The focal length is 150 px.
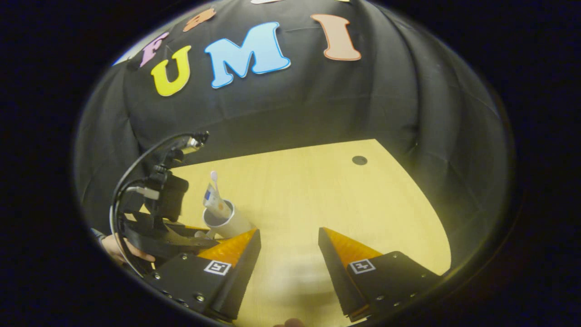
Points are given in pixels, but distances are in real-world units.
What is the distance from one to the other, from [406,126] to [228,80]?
33.90 inches

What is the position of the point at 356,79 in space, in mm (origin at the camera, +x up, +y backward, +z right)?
(402, -443, 264)

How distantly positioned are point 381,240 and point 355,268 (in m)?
0.260

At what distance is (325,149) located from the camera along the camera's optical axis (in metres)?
0.583

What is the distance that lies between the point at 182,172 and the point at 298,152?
2.026 feet

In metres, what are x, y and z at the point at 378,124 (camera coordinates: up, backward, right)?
(0.225, -0.560, 0.405)

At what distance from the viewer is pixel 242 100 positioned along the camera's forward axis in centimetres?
53.4

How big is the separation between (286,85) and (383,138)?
527 millimetres

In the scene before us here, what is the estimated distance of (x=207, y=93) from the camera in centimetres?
51.1

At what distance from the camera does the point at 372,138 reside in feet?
2.005

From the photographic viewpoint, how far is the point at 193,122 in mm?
596

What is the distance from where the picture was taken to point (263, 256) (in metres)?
0.261

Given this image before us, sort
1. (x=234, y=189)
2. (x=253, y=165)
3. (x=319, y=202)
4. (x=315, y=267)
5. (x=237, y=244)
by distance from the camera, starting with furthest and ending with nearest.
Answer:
(x=253, y=165) → (x=234, y=189) → (x=319, y=202) → (x=315, y=267) → (x=237, y=244)

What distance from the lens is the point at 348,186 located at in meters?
0.396

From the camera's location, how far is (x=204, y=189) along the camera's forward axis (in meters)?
0.488

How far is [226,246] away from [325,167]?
432mm

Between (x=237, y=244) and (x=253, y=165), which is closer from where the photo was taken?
(x=237, y=244)

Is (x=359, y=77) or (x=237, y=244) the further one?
(x=359, y=77)

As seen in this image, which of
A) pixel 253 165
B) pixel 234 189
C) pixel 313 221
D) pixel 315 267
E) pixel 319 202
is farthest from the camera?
pixel 253 165

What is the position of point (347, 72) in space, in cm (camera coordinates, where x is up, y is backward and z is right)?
(42.4, -42.6, 22.2)

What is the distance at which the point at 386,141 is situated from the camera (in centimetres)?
60.9

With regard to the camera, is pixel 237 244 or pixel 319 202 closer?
pixel 237 244

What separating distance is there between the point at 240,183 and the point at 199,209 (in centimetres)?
18.1
